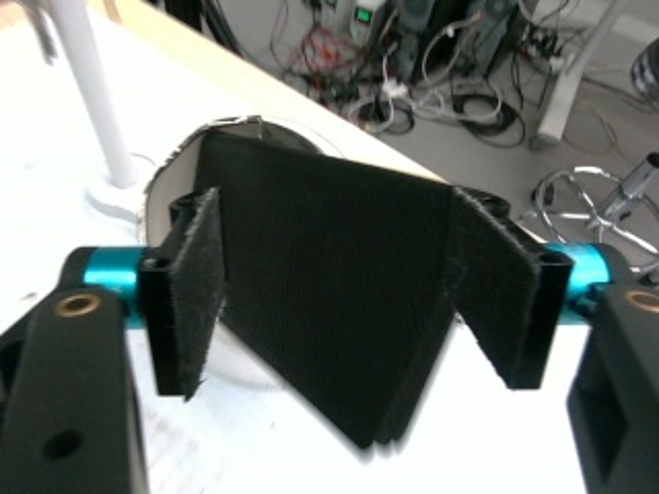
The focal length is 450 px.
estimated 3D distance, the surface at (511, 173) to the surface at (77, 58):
133.2 cm
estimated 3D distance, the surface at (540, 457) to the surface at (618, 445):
25.0 cm
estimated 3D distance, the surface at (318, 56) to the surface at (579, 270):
162.8 cm
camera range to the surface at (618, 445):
7.2 cm
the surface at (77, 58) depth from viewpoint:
25.2 cm
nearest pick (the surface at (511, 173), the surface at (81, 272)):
the surface at (81, 272)
